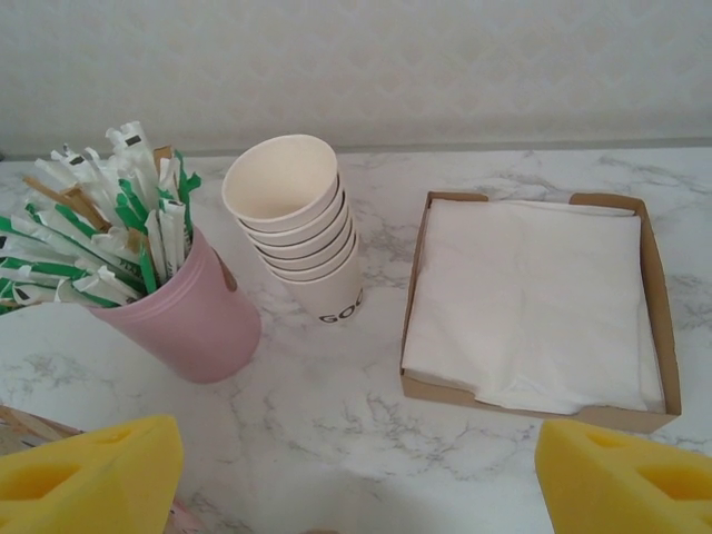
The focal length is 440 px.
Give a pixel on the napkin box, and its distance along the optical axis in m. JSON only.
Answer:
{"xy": [534, 306], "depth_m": 0.389}

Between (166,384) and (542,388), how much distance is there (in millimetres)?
364

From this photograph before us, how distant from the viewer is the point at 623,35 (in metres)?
0.45

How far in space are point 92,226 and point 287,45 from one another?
0.32 m

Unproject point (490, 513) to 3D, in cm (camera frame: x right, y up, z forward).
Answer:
(10.6, -19.3, 34.6)

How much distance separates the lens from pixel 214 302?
0.38 meters

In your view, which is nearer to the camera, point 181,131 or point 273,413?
point 273,413

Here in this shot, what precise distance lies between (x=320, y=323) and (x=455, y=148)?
0.976ft

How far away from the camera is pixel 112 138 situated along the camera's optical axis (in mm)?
335

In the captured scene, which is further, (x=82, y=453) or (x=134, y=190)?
(x=134, y=190)

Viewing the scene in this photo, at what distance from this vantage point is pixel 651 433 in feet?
1.17

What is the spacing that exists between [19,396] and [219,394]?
0.777 feet

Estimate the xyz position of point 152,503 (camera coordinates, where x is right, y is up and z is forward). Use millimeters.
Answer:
(-39, -45, 83)

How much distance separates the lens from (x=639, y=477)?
6.5 centimetres

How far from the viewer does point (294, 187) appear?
0.36 meters

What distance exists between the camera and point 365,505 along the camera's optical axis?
364mm

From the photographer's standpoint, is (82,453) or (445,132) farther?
(445,132)

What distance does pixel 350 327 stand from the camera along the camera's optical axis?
1.500 feet
